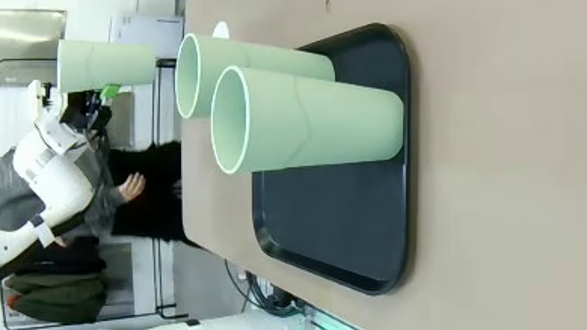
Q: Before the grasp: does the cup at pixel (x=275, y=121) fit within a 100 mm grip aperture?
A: Yes
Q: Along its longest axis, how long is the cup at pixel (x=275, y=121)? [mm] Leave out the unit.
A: 170
